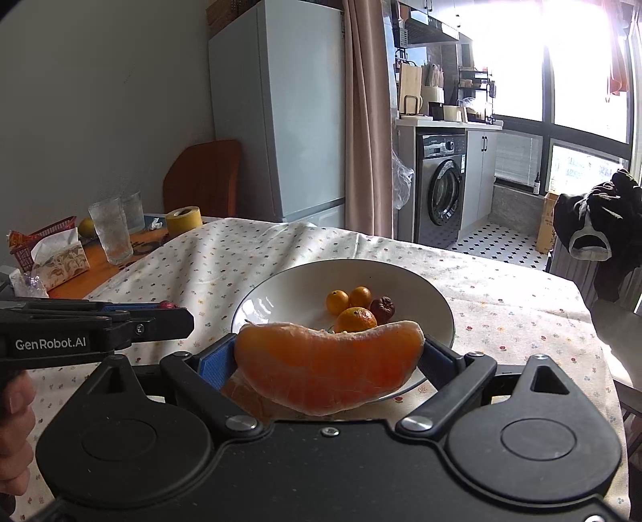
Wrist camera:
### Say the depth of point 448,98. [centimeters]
230.3 cm

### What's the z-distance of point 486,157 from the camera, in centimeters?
210.0 cm

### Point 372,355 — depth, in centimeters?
11.6 cm

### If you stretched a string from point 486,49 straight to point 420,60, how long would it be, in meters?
0.661 m

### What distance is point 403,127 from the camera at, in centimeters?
145.1 cm

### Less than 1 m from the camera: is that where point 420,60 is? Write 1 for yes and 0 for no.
0

